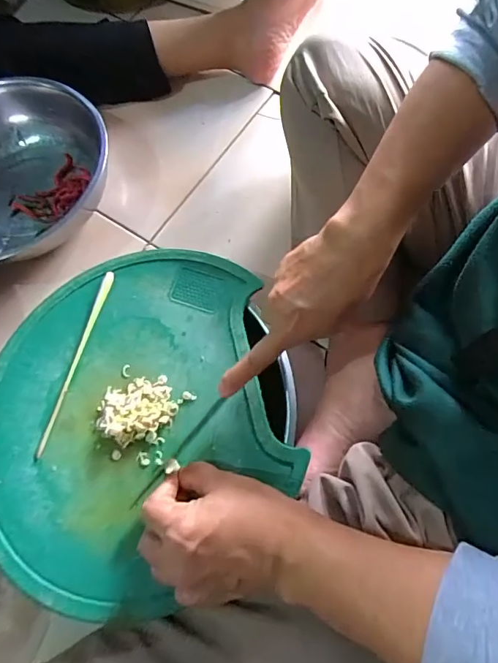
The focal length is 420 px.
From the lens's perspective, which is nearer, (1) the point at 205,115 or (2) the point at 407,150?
(2) the point at 407,150

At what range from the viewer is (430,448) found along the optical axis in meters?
0.33

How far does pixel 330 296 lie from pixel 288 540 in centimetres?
16.5

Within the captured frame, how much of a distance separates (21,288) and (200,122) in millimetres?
319

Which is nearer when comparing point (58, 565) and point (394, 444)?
point (394, 444)

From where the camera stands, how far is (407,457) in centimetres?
33.9

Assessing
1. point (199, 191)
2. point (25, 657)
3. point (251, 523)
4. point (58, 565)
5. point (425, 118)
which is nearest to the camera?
point (425, 118)

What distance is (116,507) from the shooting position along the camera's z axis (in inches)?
16.33

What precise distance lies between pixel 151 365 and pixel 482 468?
296 millimetres

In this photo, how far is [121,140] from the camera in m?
0.58

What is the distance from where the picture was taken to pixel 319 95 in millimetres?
356

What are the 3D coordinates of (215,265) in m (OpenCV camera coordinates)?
(-0.030, -0.077, 0.436)

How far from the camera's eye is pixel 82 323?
0.45 metres

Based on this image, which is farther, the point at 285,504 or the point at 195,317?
the point at 195,317

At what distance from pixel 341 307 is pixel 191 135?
16.26 inches

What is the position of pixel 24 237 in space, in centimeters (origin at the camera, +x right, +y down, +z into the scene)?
(-28.1, -13.5, 56.9)

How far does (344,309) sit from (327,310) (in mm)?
13

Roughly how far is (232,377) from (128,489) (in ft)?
0.45

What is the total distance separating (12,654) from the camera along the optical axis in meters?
0.46

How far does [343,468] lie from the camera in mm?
387

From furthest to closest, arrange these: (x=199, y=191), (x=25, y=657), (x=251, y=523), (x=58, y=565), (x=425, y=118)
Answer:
(x=199, y=191)
(x=25, y=657)
(x=58, y=565)
(x=251, y=523)
(x=425, y=118)

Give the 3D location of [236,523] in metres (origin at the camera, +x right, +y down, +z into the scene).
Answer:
(-0.002, 0.121, 0.333)

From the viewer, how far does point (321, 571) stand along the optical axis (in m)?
0.31
